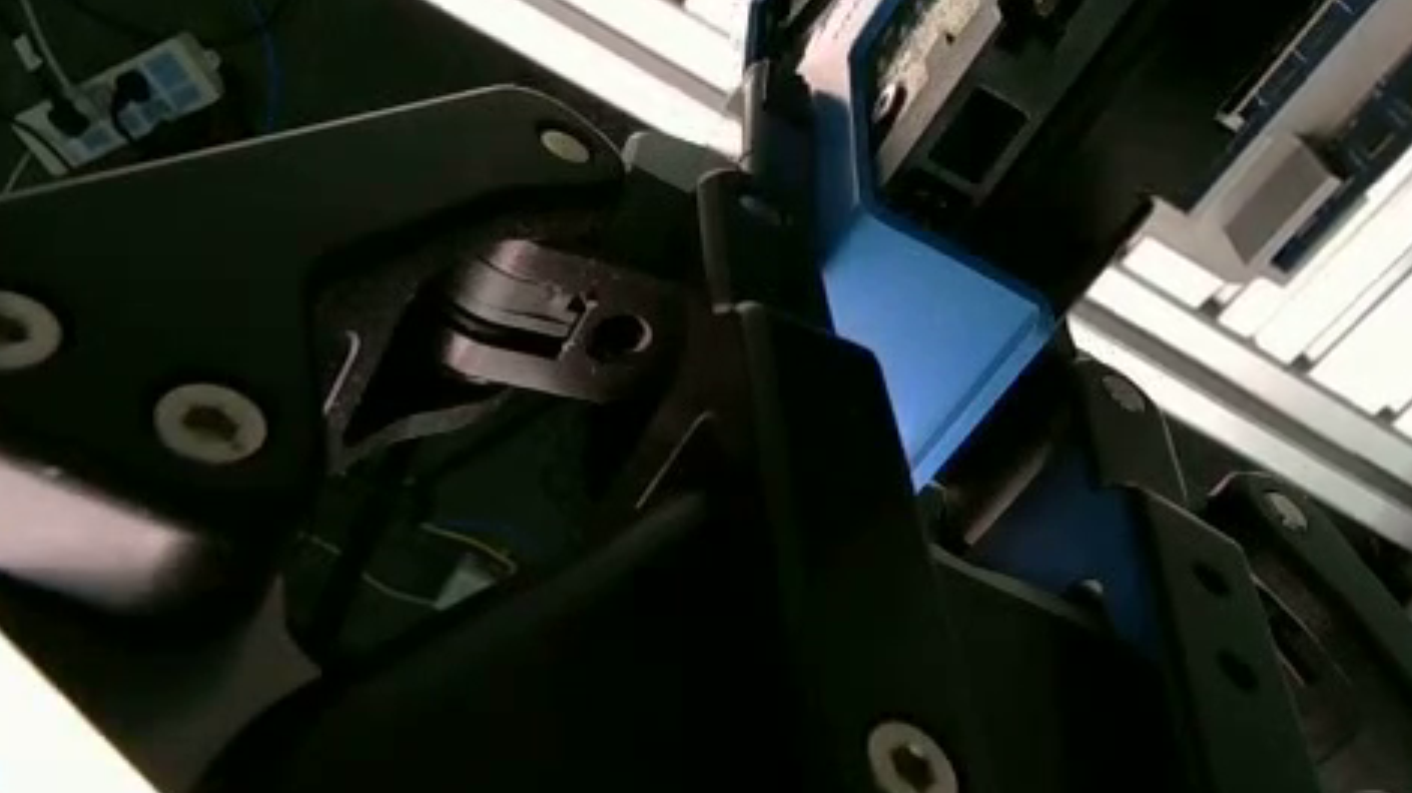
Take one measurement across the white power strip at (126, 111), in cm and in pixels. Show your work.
Real size ≈ 7.4 cm
Opposite edges: (106, 69), (139, 136)
Size in the image = √((139 − 106)² + (136 − 69)²) = 75 px
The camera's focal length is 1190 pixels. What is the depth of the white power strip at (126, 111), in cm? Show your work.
Depth = focal length × real size ÷ size in the image = 1190 × 7.4 ÷ 75 = 117.4 cm
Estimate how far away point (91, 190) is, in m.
0.079
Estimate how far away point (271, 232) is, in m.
0.084
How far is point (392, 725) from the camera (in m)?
0.062
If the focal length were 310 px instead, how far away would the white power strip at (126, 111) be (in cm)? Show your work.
Depth = focal length × real size ÷ size in the image = 310 × 7.4 ÷ 75 = 30.6 cm
